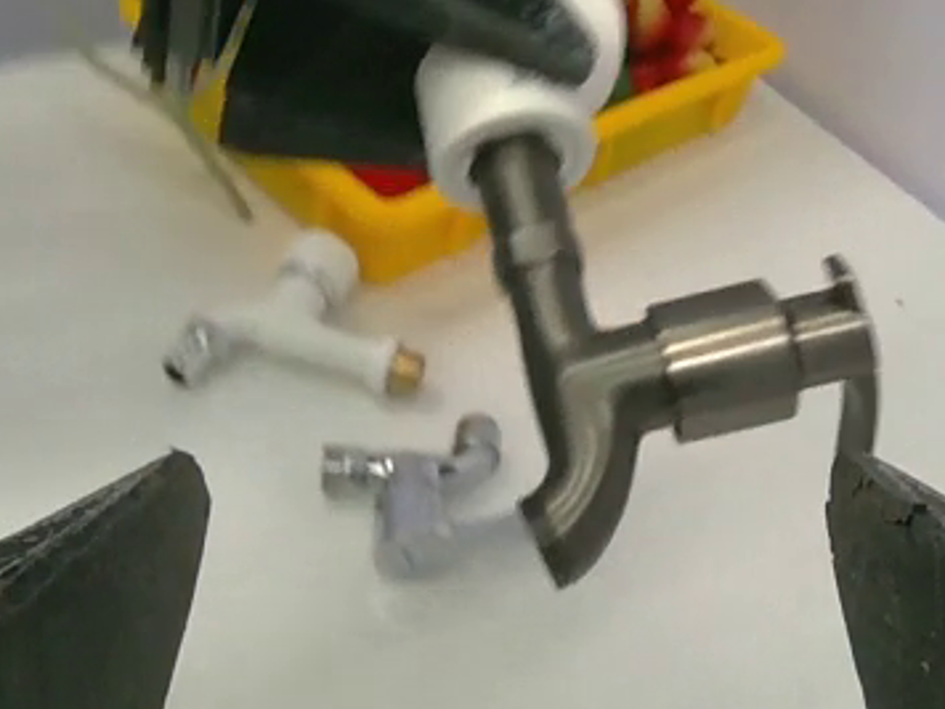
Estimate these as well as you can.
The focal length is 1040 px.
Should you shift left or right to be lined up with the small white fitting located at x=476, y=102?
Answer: That's left.
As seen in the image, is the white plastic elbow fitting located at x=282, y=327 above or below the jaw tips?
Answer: The white plastic elbow fitting located at x=282, y=327 appears above the jaw tips in the image.
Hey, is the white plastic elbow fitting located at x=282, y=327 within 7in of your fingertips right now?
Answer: No
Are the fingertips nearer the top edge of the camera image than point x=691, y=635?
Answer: Yes.
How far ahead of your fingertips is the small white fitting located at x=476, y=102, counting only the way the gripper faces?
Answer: Around 0.103m forward.
